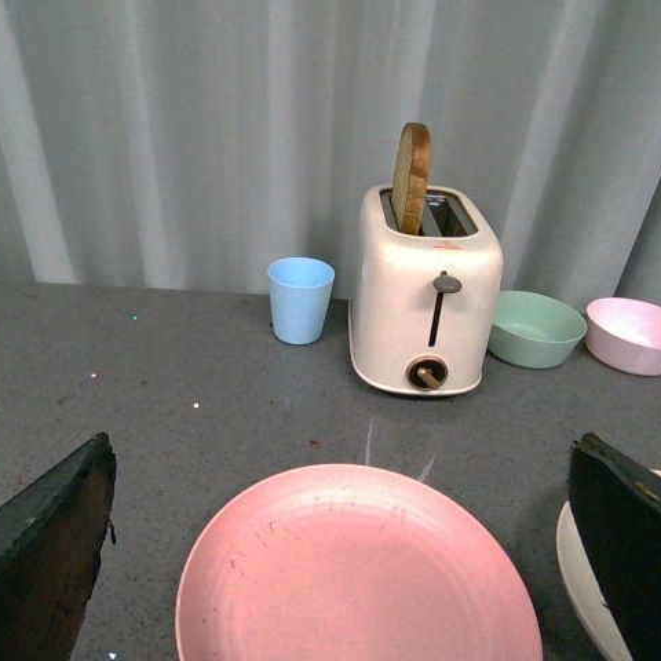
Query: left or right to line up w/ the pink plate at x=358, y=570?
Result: right
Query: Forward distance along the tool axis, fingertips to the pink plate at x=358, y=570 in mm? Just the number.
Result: 185
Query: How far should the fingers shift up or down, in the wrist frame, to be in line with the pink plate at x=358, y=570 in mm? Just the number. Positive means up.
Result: -278
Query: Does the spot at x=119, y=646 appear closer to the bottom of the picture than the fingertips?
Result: yes
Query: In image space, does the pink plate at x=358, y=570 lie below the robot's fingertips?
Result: yes
